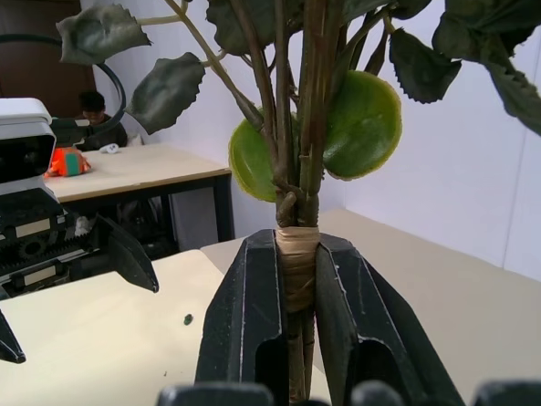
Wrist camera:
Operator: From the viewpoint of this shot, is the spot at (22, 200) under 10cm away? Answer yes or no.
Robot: no
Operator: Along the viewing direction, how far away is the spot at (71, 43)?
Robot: 12.1cm
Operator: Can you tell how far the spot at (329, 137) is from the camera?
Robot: 9.6cm
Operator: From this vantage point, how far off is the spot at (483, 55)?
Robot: 9.5cm
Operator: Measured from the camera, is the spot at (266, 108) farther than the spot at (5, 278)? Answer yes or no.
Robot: no
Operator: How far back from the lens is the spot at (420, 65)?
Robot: 10.8cm
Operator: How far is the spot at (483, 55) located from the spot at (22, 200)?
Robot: 23.8cm
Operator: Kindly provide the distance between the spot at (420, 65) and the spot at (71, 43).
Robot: 11.4cm
